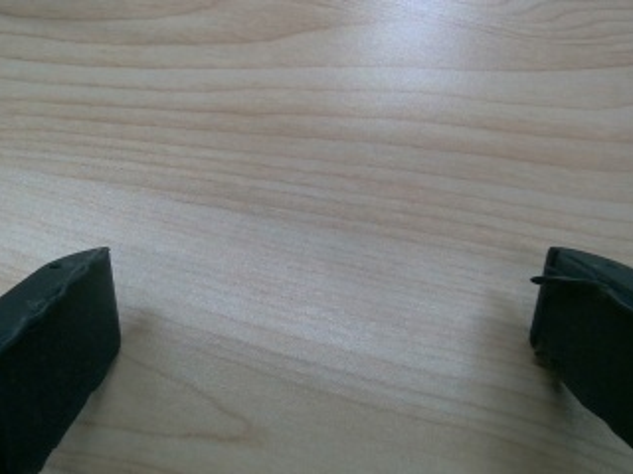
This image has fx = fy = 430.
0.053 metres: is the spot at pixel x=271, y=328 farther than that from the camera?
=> Yes
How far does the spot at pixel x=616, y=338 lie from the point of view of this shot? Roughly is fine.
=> It's about 0.07 metres away.
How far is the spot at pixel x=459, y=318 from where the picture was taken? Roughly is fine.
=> The depth is 0.10 metres.
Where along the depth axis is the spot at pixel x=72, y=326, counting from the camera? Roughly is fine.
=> Close to 0.07 metres.
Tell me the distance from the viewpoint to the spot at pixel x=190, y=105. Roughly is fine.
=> It's 0.13 metres away.
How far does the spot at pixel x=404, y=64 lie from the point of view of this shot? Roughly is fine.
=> Around 0.14 metres.
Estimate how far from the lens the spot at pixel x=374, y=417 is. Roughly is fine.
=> Estimated at 0.09 metres.
